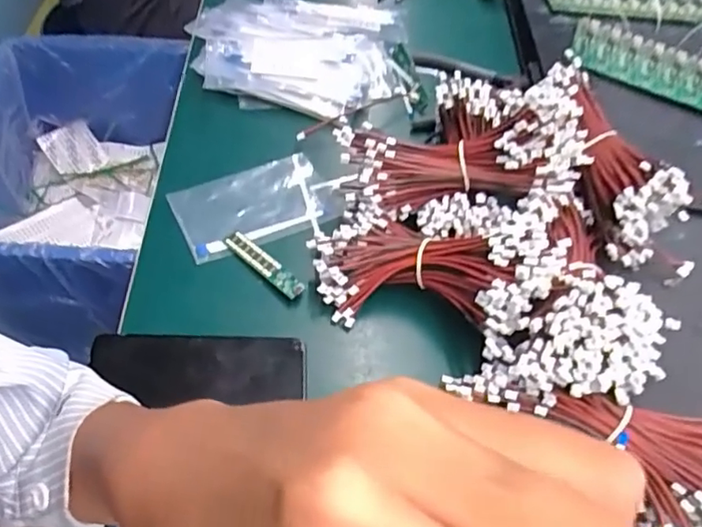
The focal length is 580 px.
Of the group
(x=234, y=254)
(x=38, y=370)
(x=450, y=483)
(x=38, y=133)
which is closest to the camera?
(x=450, y=483)

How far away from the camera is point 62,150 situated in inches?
34.81

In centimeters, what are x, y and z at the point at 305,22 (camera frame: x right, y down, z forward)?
(-5.2, -24.6, 63.2)

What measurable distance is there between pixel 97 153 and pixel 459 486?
3.063 feet

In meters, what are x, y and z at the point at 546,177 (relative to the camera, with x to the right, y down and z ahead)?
(0.139, -0.060, 0.461)

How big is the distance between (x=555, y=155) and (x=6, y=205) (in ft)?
2.296

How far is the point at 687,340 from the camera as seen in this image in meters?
0.479

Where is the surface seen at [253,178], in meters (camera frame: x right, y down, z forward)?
(-0.088, -0.072, 0.511)

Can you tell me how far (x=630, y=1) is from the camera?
0.701 metres

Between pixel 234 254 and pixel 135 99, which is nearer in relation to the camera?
pixel 234 254

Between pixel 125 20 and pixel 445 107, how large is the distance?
61.8 cm

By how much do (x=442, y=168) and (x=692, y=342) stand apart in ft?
0.762

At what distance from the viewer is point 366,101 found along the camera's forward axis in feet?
1.869

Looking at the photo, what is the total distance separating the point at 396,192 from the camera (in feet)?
1.513

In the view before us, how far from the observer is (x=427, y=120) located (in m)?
0.582

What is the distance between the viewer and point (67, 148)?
887mm

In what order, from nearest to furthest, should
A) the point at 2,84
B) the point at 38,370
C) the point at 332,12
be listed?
1. the point at 38,370
2. the point at 332,12
3. the point at 2,84

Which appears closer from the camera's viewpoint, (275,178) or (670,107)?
(275,178)

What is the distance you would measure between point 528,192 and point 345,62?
0.227 metres

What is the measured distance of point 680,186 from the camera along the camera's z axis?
1.475ft

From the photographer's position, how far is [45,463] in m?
0.240

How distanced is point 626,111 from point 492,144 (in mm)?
194
